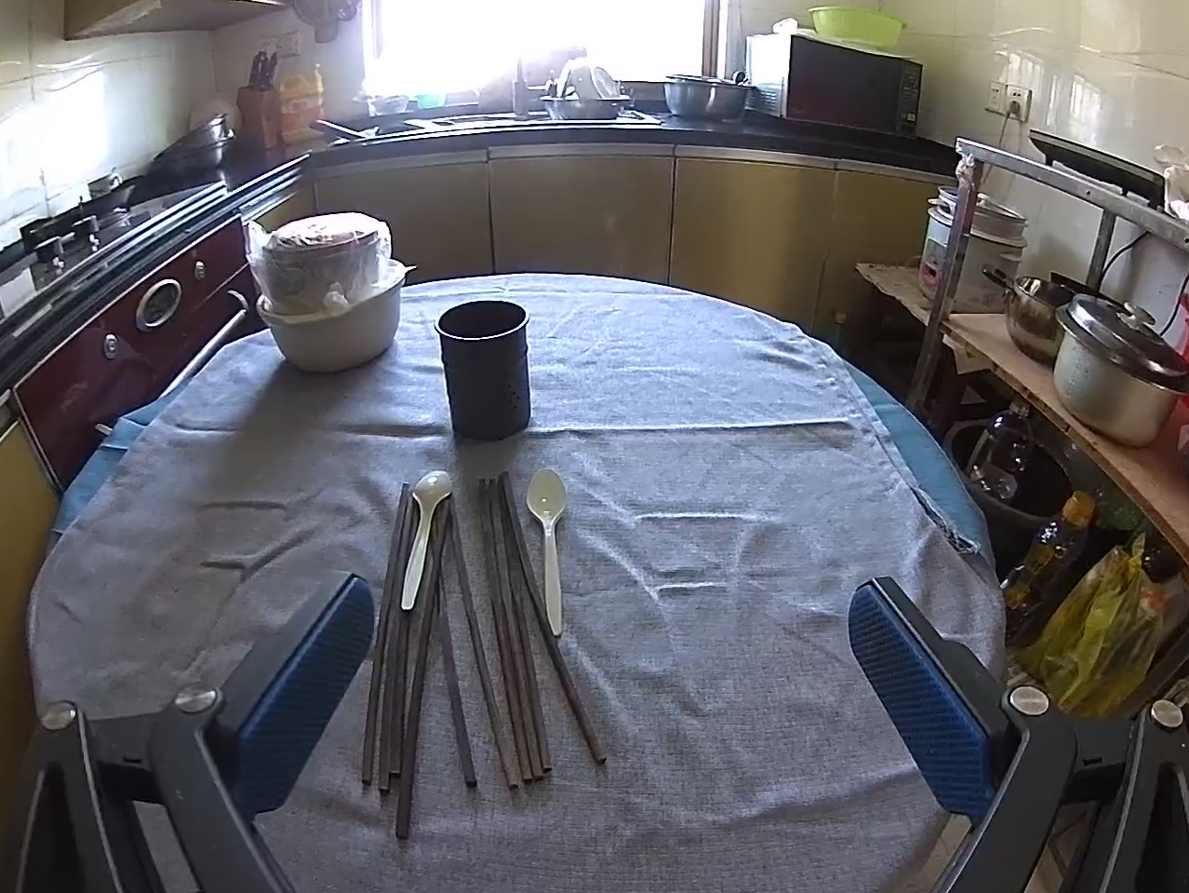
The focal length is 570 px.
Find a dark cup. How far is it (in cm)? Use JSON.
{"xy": [486, 369], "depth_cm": 46.3}
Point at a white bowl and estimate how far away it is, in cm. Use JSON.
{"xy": [346, 339], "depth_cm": 57.1}
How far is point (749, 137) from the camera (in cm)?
121.1
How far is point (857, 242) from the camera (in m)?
1.37
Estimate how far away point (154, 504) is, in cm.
40.2
